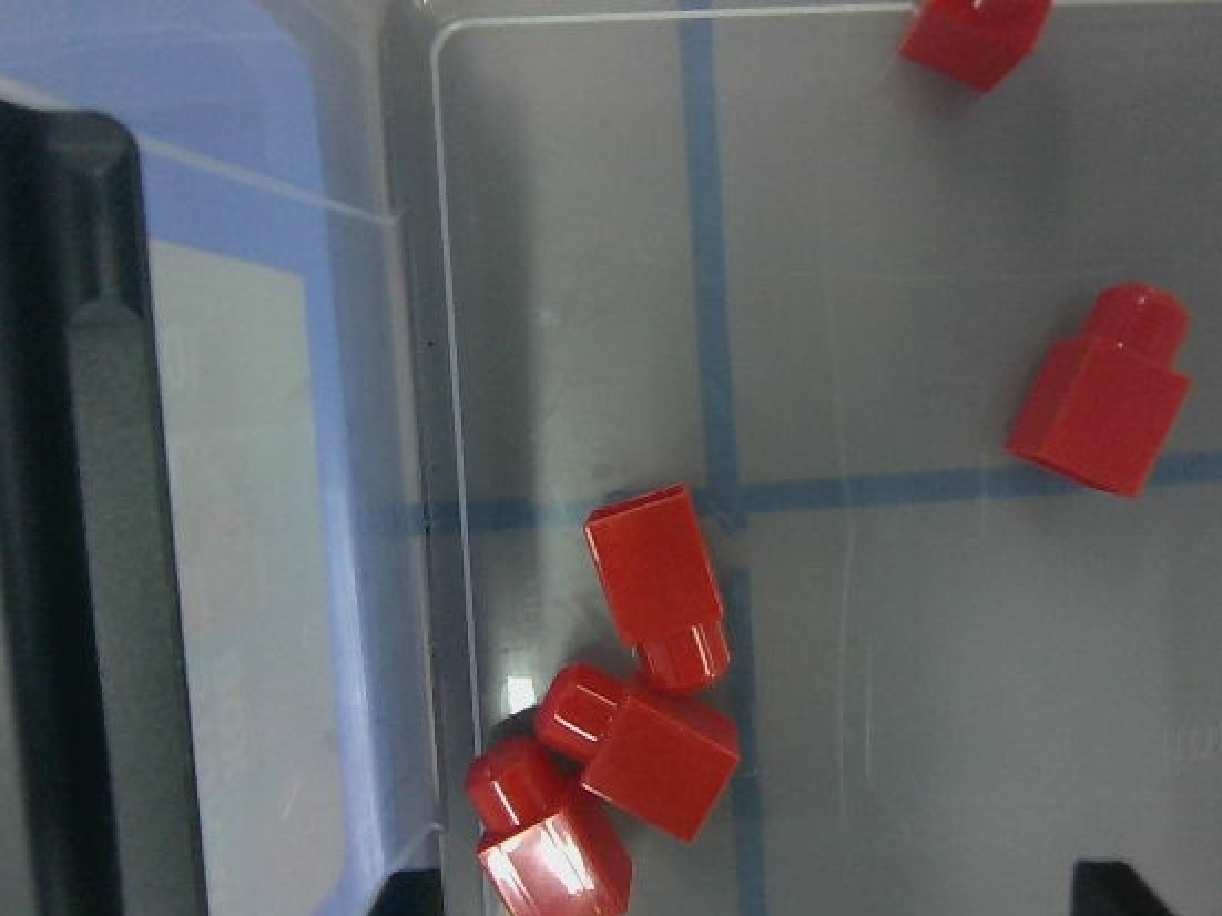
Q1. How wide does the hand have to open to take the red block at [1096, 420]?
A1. 40 mm

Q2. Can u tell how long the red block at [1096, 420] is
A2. 59 mm

